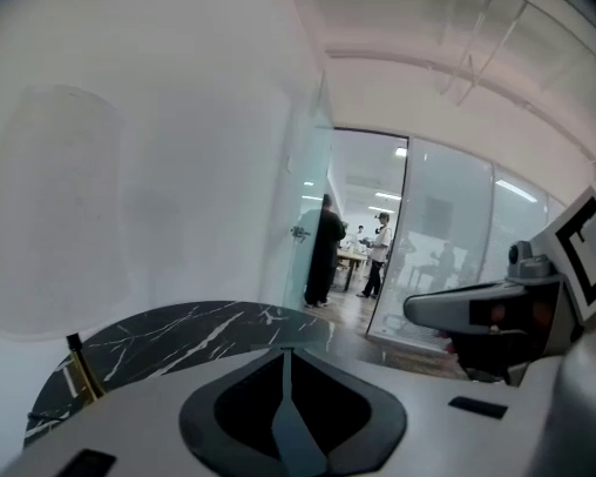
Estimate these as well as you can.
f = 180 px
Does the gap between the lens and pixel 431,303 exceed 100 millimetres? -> Yes
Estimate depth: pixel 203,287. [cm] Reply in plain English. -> Along the camera's viewing axis, pixel 203,287 is 61.4 centimetres out.
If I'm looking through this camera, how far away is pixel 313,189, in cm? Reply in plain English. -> Pixel 313,189 lies at roughly 167.3 centimetres from the camera.
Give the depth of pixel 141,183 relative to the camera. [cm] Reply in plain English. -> Measured from the camera, pixel 141,183 is 35.1 centimetres away.
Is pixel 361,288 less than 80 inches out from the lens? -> No
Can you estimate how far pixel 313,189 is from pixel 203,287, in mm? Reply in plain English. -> The straight-line distance between pixel 203,287 and pixel 313,189 is 1342 millimetres.
